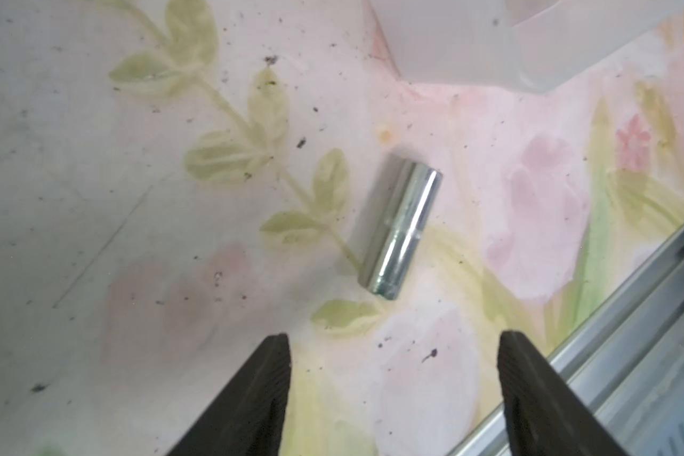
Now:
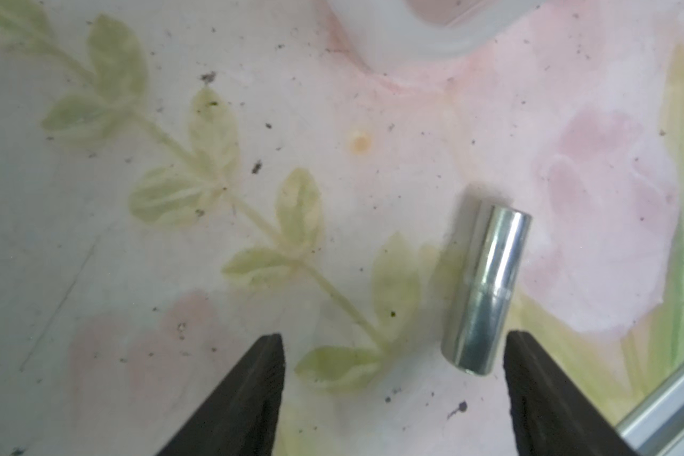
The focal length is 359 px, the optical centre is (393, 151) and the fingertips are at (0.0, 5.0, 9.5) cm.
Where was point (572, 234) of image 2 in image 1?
[522, 225]
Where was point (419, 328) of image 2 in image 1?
[410, 289]
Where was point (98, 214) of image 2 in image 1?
[154, 166]
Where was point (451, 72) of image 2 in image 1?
[456, 90]
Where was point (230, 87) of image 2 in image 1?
[288, 71]
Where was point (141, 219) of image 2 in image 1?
[193, 175]
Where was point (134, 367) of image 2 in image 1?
[169, 309]
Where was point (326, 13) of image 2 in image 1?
[373, 25]
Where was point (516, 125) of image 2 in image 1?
[495, 138]
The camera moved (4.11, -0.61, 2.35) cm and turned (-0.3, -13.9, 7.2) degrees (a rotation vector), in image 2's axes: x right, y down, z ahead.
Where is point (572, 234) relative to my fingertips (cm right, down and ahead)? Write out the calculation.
Match in image 1: (522, 225)
Lens distortion: small
Without the rotation = (522, 225) rotated by (0.3, 13.9, -7.2) degrees = (642, 208)
Parallax in x = 642 - 572 = 70 px
Pixels from centre = 642 - 393 = 249 px
Depth = (focal length * move right - pixels from centre * move ahead) / parallax = (359 * 4.11 - 249 * 2.35) / 70 = (1475.49 - 585.15) / 70 = 890.34 / 70 = 12.7 cm
Right of the camera: about 6.3 cm
Down from the camera: about 2.8 cm
Offset = (right, down, depth) - fingertips = (6.3, 2.8, 12.7) - (0.0, 5.0, 9.5) = (6.3, -2.2, 3.2) cm
Between the fingers? no
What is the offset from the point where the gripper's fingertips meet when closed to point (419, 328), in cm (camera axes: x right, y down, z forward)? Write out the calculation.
Match in image 1: (410, 289)
Lens distortion: small
Without the rotation = (410, 289) rotated by (0.3, 13.9, -7.2) degrees = (518, 284)
Parallax in x = 518 - 419 = 99 px
Pixels from centre = 518 - 393 = 125 px
Depth = (focal length * move right - pixels from centre * move ahead) / parallax = (359 * 4.11 - 125 * 2.35) / 99 = (1475.49 - 293.75) / 99 = 1181.74 / 99 = 11.9 cm
Right of the camera: about 0.9 cm
Down from the camera: about 5.5 cm
Offset = (right, down, depth) - fingertips = (0.9, 5.5, 11.9) - (0.0, 5.0, 9.5) = (0.9, 0.5, 2.4) cm
Between the fingers? no
